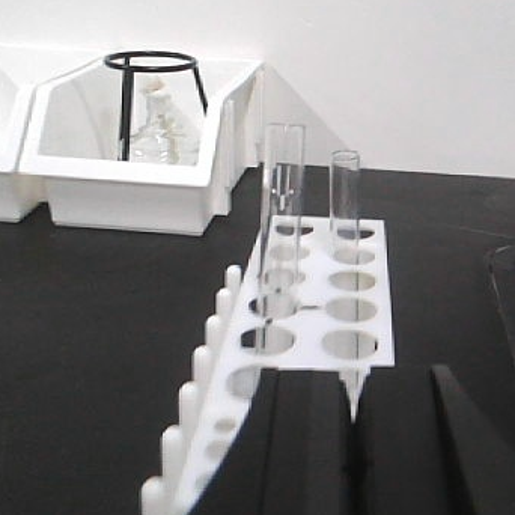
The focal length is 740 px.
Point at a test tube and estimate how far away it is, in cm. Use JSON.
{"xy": [345, 163], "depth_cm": 35.9}
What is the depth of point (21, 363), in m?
0.45
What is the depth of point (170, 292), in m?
0.53
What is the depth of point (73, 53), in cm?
79.0
